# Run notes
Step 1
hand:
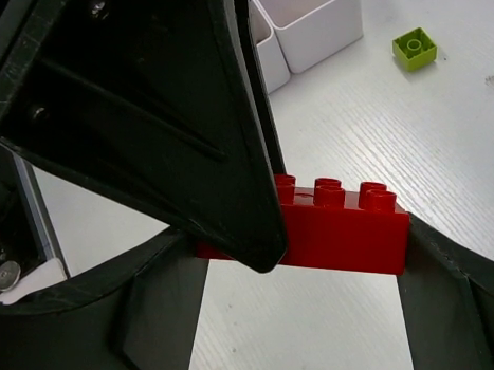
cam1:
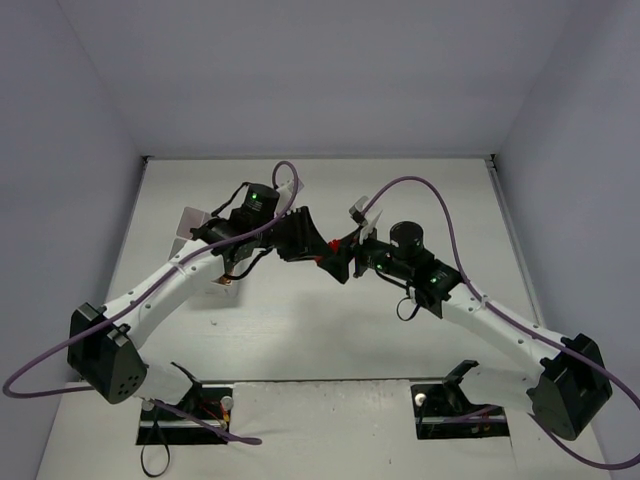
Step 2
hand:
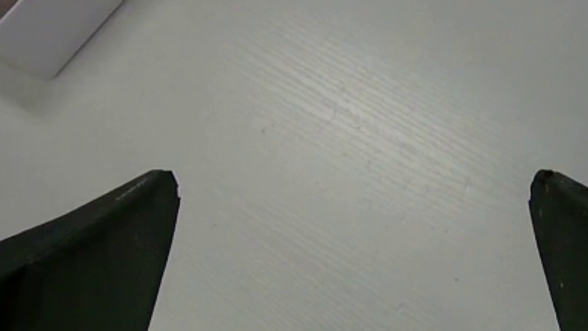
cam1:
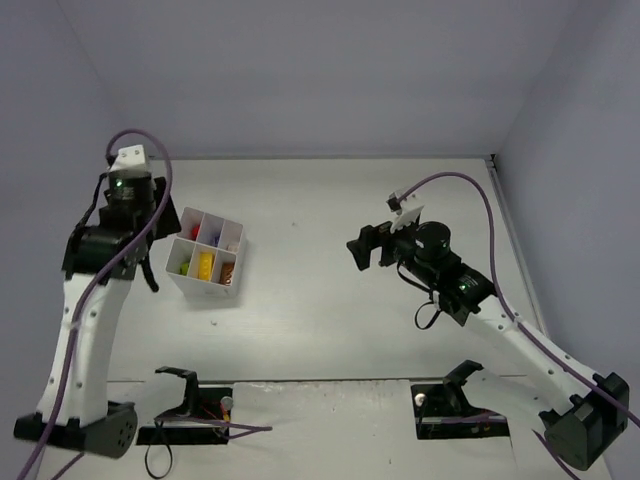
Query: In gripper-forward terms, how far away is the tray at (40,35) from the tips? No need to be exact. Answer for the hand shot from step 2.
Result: 22 centimeters.
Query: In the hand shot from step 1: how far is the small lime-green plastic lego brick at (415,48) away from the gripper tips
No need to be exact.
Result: 32 centimeters.
